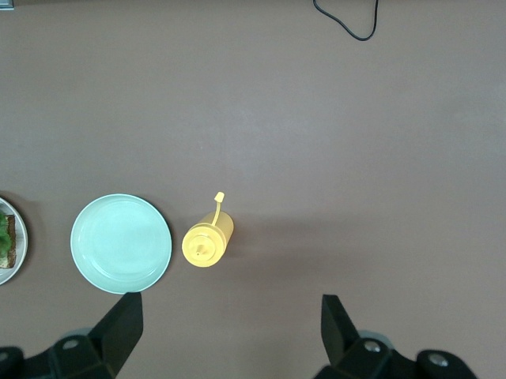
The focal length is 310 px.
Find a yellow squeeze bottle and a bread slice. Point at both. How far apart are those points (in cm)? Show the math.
Yellow squeeze bottle: at (206, 240), depth ≈ 43.7 cm
Bread slice: at (8, 262), depth ≈ 60.7 cm
Gap in the image plane ≈ 43.1 cm
Depth gap = 60.7 − 43.7 = 17.0 cm
Distance = √(gap in the image plane² + depth gap²) = √(43.1² + 17.0²) = 46.3 cm
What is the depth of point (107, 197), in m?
0.58
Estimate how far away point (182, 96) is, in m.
0.59
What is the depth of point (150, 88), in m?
0.59
